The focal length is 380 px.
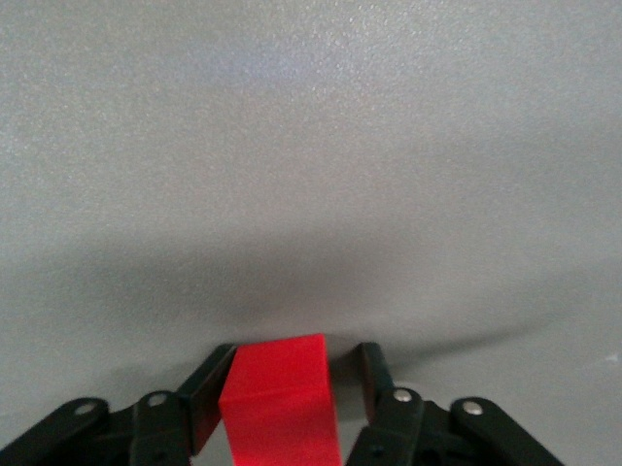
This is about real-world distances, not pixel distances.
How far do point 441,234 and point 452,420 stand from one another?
0.06 m

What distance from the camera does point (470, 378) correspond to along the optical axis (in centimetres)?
15.2

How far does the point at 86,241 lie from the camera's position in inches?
5.34

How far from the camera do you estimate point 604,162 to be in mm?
138

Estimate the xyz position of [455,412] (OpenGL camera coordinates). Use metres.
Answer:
(0.039, -0.049, -0.104)

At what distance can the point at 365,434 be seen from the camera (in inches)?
3.52

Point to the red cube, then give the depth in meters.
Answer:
(277, 398), 0.113 meters

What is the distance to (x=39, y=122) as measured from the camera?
0.13 m

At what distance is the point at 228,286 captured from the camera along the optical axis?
0.462 ft

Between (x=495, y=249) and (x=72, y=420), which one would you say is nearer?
(x=72, y=420)

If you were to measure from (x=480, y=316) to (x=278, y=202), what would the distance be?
0.09 m

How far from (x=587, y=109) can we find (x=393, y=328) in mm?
107

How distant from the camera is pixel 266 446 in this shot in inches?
4.48

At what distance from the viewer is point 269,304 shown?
0.468ft

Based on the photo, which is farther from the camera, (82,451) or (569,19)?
(569,19)

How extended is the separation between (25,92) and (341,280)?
0.416ft

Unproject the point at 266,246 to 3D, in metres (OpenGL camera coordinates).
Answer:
(-0.017, -0.004, -0.139)

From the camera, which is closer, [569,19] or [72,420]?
[72,420]
